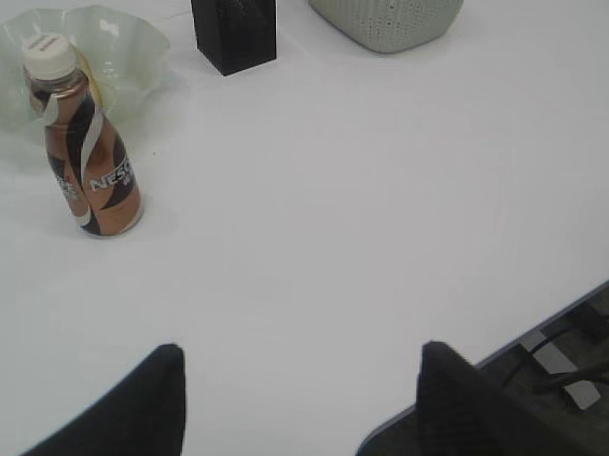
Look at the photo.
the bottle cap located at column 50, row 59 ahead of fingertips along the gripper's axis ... 25.8cm
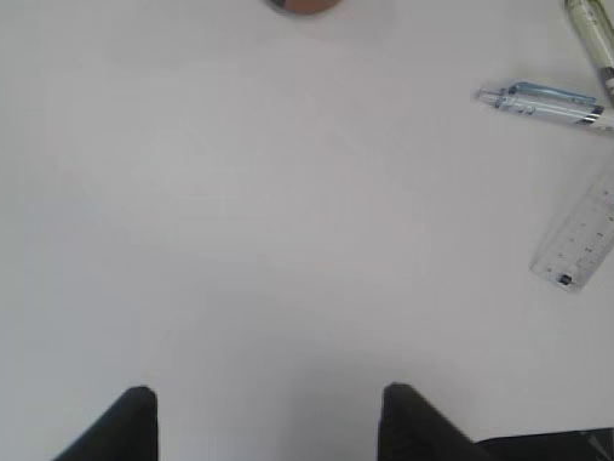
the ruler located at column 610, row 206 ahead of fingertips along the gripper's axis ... 22.5cm
